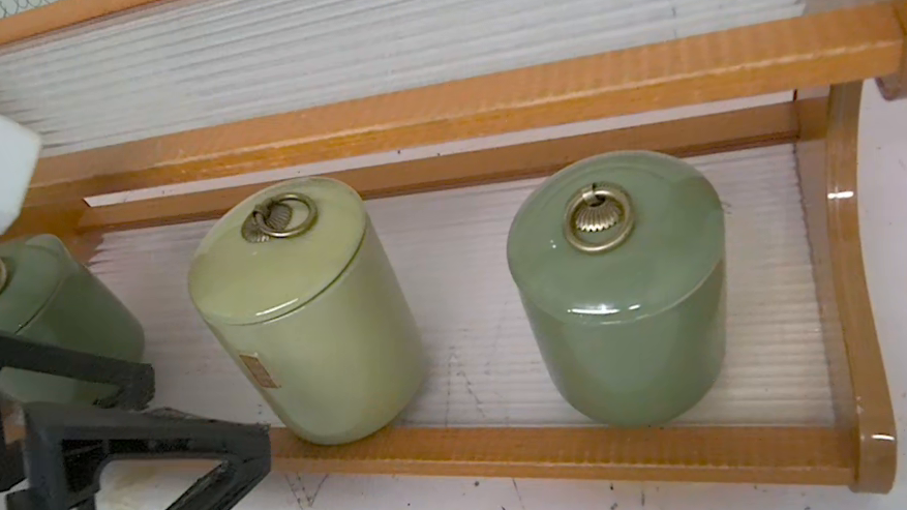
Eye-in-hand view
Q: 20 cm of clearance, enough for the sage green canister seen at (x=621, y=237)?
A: yes
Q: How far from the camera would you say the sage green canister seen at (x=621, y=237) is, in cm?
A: 22.9 cm
